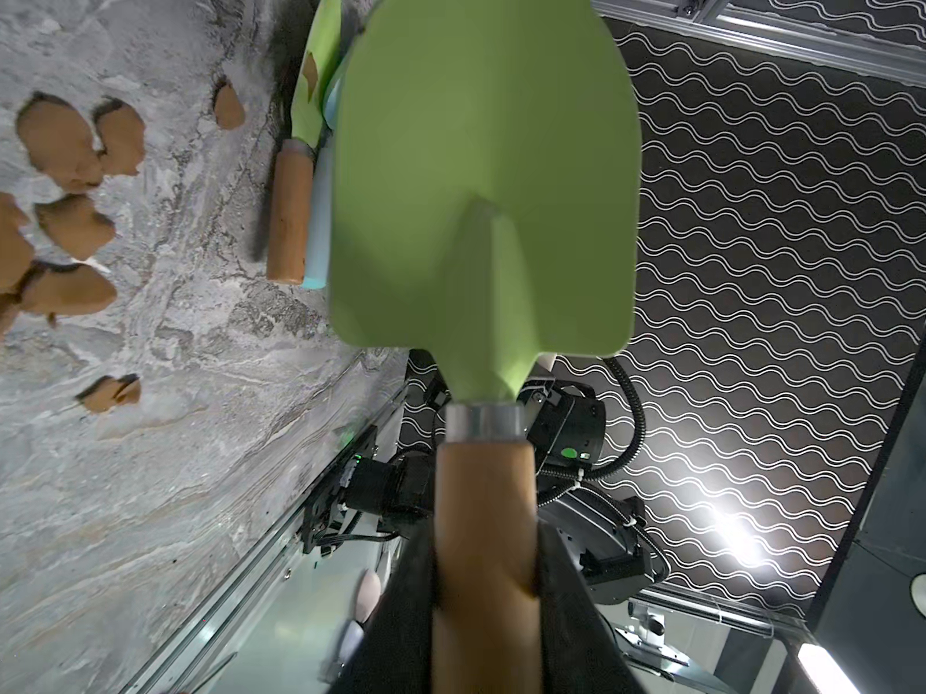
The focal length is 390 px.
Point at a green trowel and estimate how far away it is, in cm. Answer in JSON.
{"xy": [488, 174], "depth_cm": 9.5}
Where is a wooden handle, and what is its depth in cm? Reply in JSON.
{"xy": [488, 603], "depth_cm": 7.3}
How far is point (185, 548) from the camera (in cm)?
25.8
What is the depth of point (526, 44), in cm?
9.4
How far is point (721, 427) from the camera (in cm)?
78.4
